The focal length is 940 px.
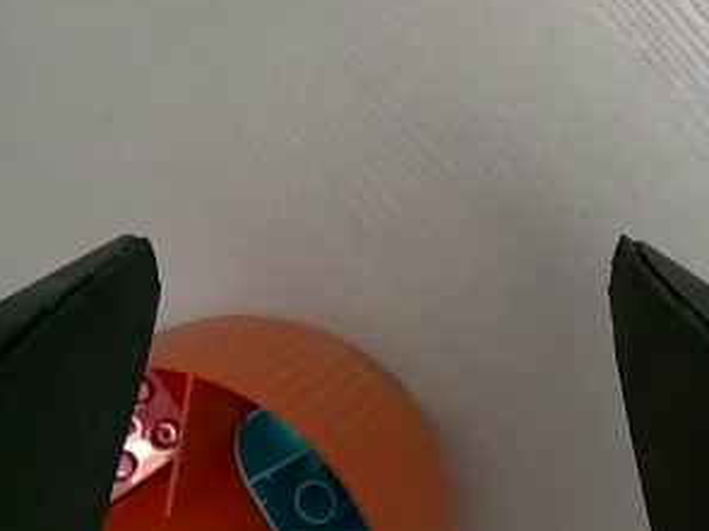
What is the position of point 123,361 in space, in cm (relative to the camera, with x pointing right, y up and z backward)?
(-3.2, -1.3, -13.8)

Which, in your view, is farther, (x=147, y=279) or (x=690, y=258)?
(x=690, y=258)

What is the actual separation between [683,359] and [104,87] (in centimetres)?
30.5

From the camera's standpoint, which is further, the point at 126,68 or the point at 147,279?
the point at 126,68

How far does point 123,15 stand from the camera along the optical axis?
0.363 meters

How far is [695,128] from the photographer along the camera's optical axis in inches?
11.98

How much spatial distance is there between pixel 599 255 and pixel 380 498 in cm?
11.5

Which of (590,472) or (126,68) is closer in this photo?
(590,472)

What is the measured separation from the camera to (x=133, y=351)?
0.144 metres

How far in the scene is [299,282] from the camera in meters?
0.357

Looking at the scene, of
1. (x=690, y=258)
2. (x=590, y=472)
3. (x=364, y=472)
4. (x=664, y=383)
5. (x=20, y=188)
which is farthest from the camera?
(x=20, y=188)

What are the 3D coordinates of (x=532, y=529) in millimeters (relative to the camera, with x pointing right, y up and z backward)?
(64, -93, -344)

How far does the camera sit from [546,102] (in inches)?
12.53

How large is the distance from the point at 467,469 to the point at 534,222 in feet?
0.306

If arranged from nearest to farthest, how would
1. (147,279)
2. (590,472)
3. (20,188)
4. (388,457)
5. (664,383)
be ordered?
(664,383) → (147,279) → (388,457) → (590,472) → (20,188)

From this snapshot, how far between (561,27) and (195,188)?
0.150m

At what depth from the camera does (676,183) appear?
309 millimetres

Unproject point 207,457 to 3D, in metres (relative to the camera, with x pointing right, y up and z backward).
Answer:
(-0.043, -0.056, -0.288)

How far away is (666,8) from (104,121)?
0.216m

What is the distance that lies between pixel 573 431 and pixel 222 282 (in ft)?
0.462

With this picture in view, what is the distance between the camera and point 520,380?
0.337 m

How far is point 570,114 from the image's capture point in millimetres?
316

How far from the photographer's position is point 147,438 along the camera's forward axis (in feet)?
0.971
